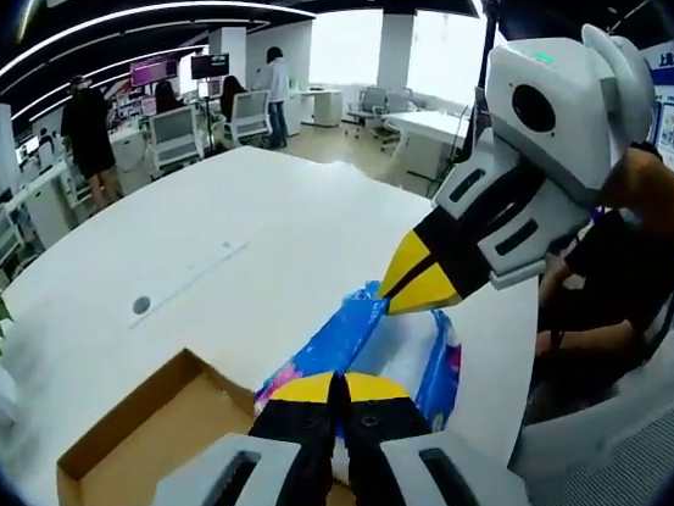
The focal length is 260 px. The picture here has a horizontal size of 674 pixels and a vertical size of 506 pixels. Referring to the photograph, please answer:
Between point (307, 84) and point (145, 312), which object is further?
point (307, 84)

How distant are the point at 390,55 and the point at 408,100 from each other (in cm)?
127.7

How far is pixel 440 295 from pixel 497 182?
0.07 meters

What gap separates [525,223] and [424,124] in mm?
2099

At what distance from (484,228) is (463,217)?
1.3cm

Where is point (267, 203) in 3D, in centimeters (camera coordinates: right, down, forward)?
(-17.7, -12.8, 63.4)

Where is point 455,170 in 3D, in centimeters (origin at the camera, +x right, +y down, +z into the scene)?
(7.2, -5.1, 14.0)

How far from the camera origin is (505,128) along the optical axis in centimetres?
9.8

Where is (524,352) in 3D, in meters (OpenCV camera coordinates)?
(0.311, 0.164, 0.320)

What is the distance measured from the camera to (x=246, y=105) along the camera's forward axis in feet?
7.75

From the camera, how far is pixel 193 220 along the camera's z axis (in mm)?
565

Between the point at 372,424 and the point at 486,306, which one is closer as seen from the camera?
the point at 372,424

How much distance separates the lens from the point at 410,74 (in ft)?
12.52

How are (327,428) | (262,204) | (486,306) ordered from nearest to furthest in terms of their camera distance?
(327,428)
(486,306)
(262,204)

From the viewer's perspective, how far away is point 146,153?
2143 mm

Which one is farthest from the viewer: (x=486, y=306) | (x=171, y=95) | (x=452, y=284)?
(x=171, y=95)

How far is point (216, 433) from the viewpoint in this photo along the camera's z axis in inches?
8.23

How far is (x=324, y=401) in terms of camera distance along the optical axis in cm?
8.0

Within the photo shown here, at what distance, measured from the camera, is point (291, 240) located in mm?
515

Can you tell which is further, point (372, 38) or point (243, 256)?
point (372, 38)

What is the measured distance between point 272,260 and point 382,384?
404mm

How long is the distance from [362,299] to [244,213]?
1.671 ft

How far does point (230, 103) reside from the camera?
2.37m
